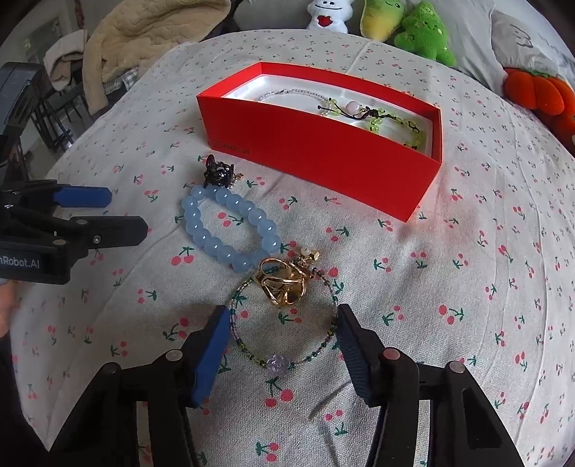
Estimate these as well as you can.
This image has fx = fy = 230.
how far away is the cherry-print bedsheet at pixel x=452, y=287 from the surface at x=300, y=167 5.1 inches
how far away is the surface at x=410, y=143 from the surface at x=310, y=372 6.2 inches
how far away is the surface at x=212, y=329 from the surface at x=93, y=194 6.8 inches
